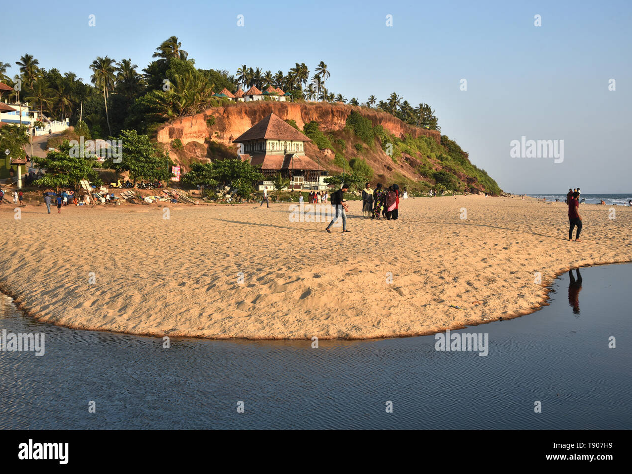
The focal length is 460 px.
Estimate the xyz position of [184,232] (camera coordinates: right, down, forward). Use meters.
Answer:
(-4.90, -0.19, 17.03)

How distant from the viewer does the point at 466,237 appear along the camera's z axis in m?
15.6

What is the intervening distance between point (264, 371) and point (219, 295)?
3086 millimetres

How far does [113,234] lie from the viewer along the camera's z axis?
16617mm

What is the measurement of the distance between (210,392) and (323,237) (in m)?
9.62

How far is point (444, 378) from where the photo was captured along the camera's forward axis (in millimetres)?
6170

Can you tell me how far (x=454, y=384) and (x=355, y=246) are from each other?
291 inches

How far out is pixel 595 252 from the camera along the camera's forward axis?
15.0 m

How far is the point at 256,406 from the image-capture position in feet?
17.4

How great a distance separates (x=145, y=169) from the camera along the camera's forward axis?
120 feet

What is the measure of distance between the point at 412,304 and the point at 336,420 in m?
4.38

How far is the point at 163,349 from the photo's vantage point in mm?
7298

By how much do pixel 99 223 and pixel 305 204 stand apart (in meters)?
16.4

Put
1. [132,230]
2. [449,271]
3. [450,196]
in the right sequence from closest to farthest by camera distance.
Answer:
[449,271] → [132,230] → [450,196]

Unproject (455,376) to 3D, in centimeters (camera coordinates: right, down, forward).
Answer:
(189, 189, 621)

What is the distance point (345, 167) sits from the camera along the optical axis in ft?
221

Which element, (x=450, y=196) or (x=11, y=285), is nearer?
(x=11, y=285)

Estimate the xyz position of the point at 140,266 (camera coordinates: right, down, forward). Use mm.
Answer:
(-4409, 748, 11542)

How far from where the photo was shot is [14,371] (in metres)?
6.43

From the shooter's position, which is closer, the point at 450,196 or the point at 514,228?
the point at 514,228

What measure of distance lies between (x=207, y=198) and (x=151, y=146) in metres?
6.23

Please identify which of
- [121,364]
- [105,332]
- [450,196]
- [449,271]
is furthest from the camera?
[450,196]

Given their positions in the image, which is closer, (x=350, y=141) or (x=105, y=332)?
(x=105, y=332)
